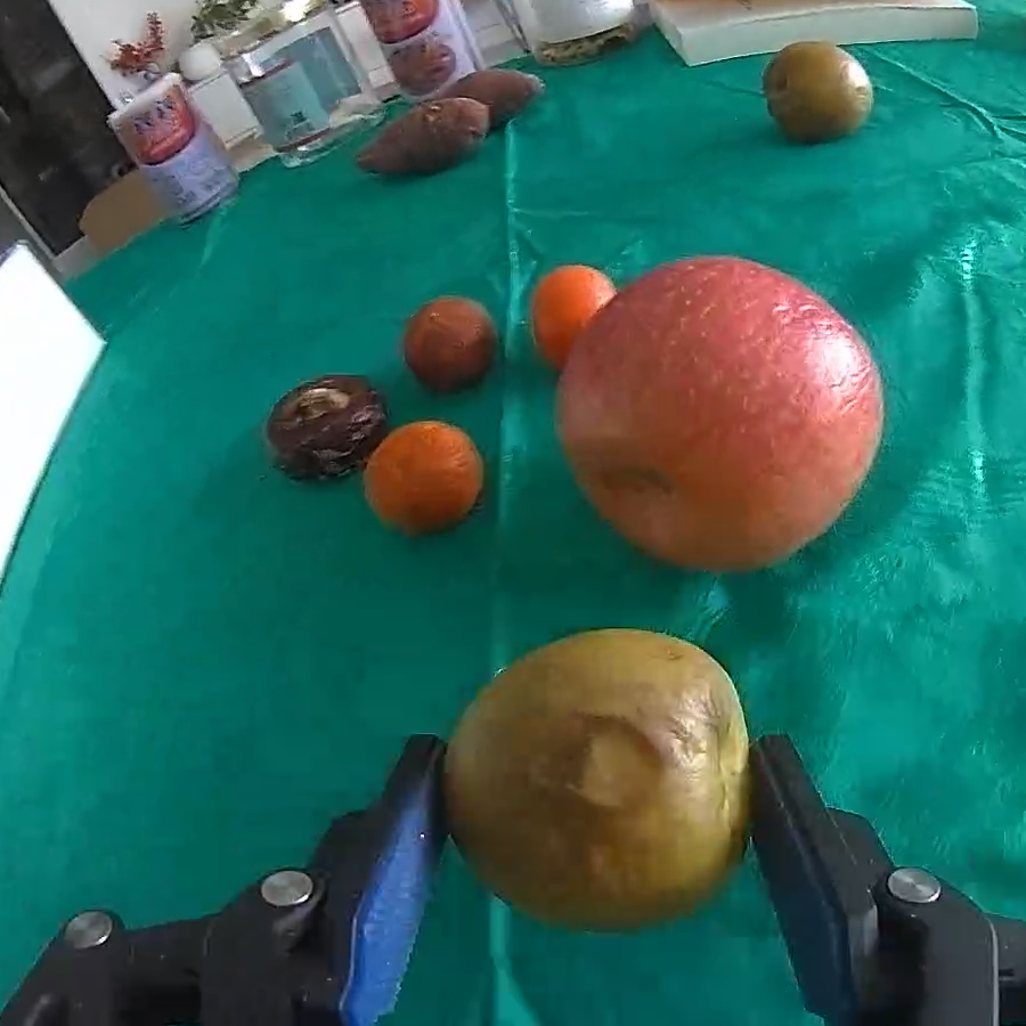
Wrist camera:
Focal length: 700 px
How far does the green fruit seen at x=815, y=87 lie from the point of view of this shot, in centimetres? It's 23.2 centimetres away.
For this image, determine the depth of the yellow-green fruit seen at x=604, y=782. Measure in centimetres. I'd estimate 9.1 centimetres.
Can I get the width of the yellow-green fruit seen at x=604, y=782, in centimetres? Maybe 4.7 centimetres.
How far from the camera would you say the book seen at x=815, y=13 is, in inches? The depth is 12.3 inches.
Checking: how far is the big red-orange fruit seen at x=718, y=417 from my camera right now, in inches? The big red-orange fruit seen at x=718, y=417 sits about 4.8 inches away.
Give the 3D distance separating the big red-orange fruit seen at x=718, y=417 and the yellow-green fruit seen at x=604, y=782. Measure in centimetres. The distance is about 6.6 centimetres.
